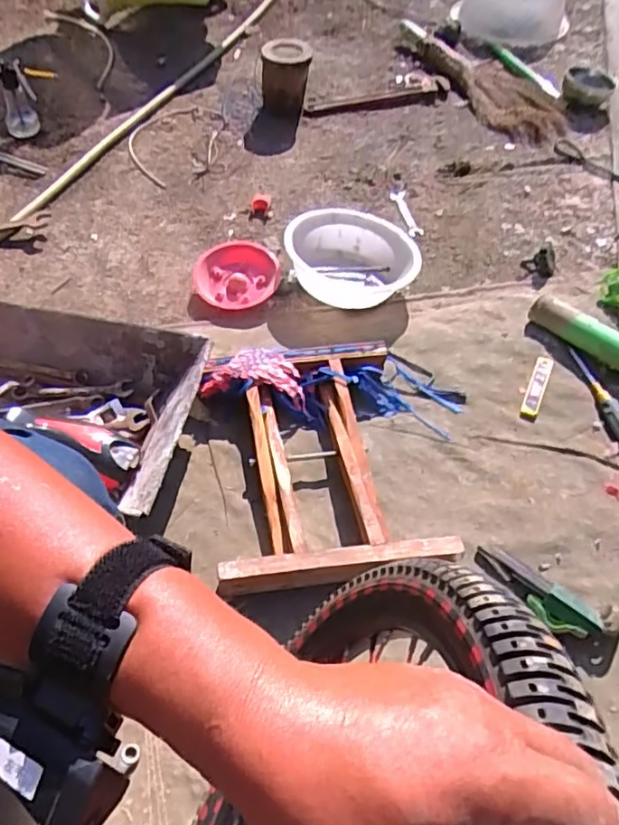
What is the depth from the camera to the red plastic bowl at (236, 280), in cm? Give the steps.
Edge pixels: (191, 276), (280, 276)
True size across the view ≈ 17.6 cm
Size in pixels = 280 − 191 = 89 px
Focal length ≈ 590 px
Depth = focal length × true size ÷ size in pixels = 590 × 17.6 ÷ 89 = 116.7 cm
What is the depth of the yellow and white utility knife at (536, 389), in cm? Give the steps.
Edge pixels: (547, 357), (526, 420)
True size across the view ≈ 11.0 cm
Size in pixels = √((547 − 526)² + (420 − 357)²) = 66 px
Depth = focal length × true size ÷ size in pixels = 590 × 11.0 ÷ 66 = 98.3 cm
